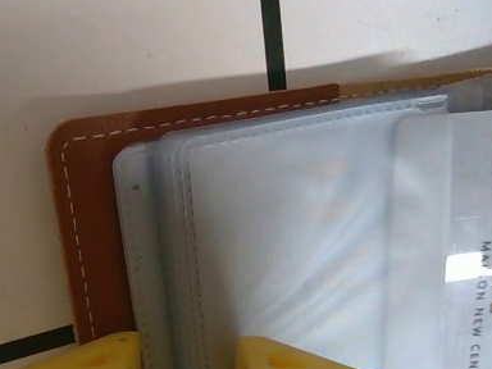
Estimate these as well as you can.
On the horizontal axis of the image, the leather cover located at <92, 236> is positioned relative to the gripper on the left.
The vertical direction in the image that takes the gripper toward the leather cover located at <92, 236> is up.
